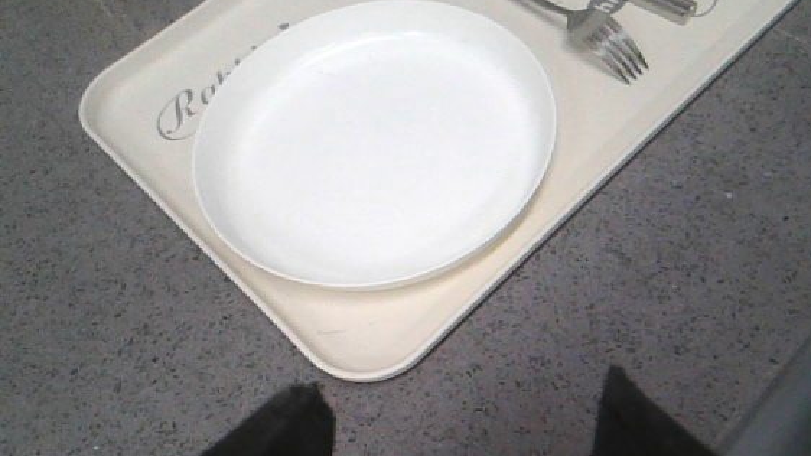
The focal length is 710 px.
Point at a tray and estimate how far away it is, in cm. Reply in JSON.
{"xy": [142, 107], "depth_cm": 40.8}
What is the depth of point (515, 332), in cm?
31.4
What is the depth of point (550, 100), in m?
0.356
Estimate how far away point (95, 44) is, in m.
0.446
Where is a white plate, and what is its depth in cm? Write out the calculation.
Pixel: (377, 143)
Edges: (195, 144), (553, 144)
Apparent size = 553 − 195 = 358 px
Actual size ≈ 18.3 cm
Depth = focal length × actual size / apparent size = 710 × 18.3 / 358 = 36.3 cm
